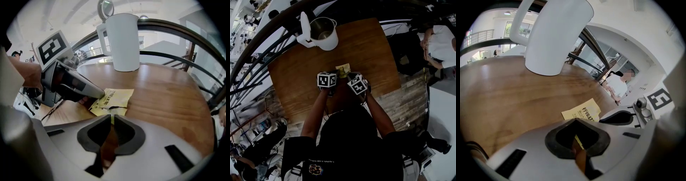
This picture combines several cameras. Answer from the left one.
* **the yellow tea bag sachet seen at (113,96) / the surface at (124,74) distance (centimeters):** 13.7
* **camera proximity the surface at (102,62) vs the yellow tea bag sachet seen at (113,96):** yellow tea bag sachet seen at (113,96)
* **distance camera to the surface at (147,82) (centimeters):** 17.0
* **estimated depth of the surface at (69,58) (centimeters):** 9.5
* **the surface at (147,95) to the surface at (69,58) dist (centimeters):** 22.2
